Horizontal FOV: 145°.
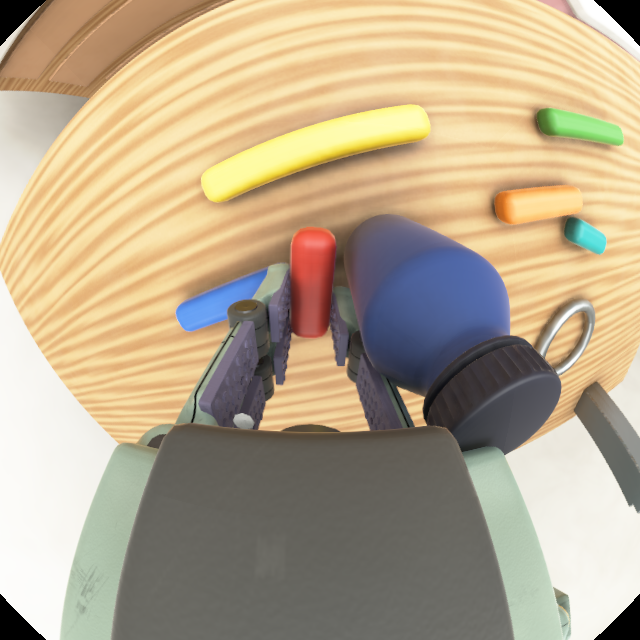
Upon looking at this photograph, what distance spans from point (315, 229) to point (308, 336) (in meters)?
0.056

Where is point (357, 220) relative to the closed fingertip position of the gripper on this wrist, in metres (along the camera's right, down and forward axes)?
(0.028, -0.057, 0.011)

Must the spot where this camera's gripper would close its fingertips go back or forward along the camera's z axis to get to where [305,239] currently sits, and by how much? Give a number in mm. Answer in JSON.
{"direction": "back", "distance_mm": 23}

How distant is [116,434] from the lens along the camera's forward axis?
0.290m

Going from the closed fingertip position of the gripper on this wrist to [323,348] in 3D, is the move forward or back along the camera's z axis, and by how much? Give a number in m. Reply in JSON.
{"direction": "forward", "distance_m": 0.058}

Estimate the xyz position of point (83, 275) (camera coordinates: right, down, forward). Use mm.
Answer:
(-215, -41, 157)

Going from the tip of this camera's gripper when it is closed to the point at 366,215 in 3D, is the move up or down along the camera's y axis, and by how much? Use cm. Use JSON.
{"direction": "up", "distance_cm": 6.0}

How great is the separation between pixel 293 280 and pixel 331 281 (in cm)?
1.8

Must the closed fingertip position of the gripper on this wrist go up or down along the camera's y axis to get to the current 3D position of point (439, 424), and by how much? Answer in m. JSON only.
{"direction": "down", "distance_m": 0.024}

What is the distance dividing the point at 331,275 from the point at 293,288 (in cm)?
2.0

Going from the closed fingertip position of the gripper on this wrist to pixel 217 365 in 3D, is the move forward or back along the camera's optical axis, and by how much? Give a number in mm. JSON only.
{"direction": "back", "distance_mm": 68}

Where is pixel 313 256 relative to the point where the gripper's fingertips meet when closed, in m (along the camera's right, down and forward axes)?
(0.002, -0.026, -0.021)

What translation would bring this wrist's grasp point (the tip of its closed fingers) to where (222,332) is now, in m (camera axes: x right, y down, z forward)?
(-0.070, 0.012, 0.052)

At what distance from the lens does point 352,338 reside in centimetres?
10.0

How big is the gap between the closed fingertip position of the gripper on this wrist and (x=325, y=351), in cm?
6.6

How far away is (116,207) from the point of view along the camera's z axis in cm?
13.2

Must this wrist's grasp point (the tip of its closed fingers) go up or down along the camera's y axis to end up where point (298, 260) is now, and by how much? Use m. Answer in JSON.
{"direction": "up", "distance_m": 0.025}

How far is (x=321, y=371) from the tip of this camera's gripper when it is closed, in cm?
8.3

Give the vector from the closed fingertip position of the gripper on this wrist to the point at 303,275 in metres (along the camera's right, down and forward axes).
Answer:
(-0.003, -0.018, -0.016)

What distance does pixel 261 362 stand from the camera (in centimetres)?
10.3
